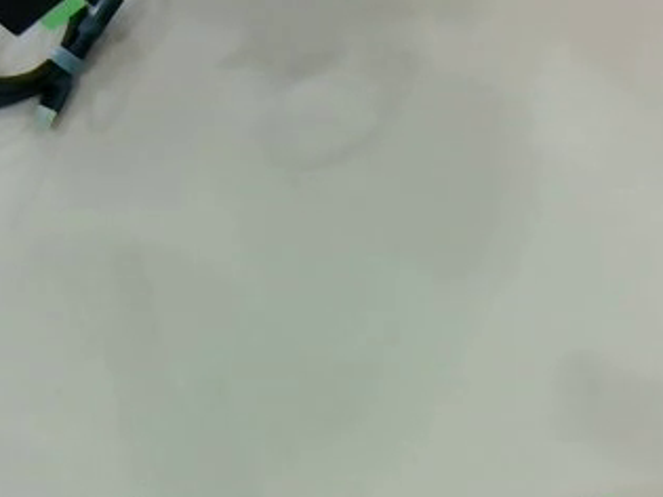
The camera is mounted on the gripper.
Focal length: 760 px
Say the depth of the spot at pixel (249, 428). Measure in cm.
42.3
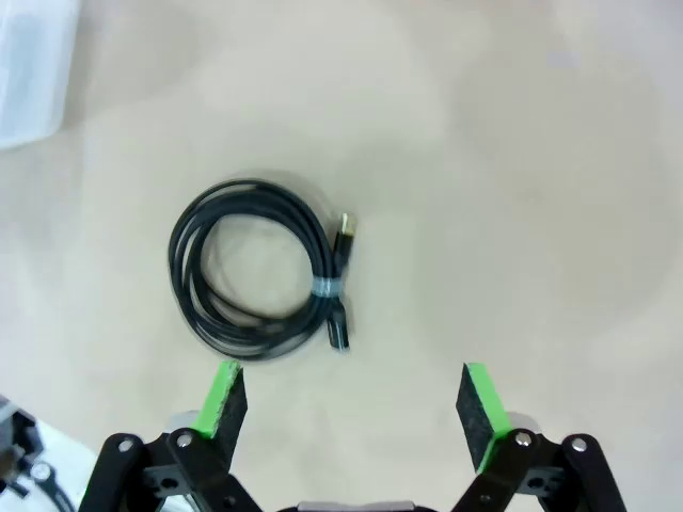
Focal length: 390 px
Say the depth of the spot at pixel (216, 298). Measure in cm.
27.8
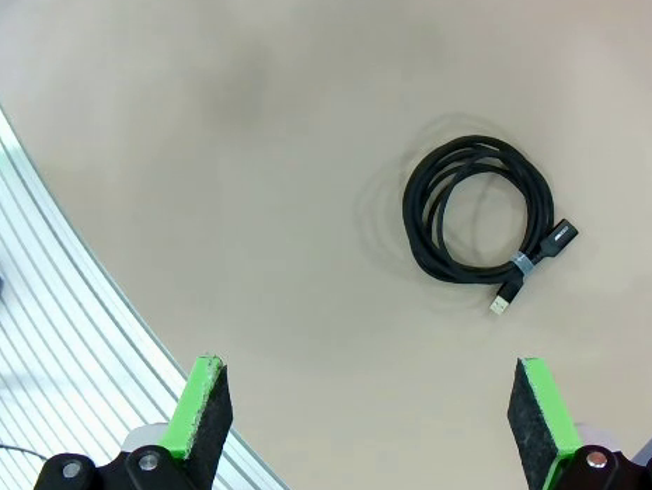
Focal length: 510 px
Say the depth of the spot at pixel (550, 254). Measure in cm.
37.7
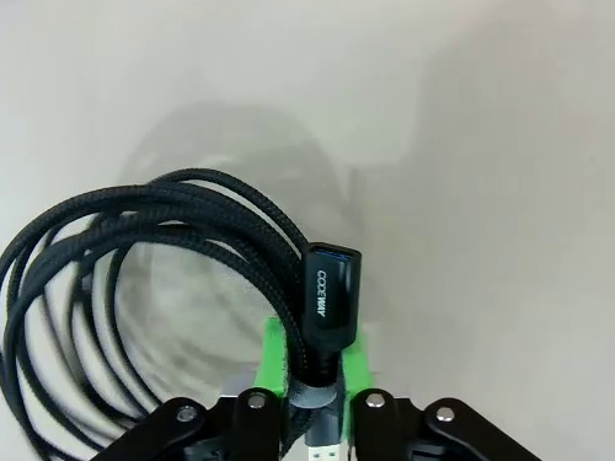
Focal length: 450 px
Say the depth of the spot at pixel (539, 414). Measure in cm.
17.6
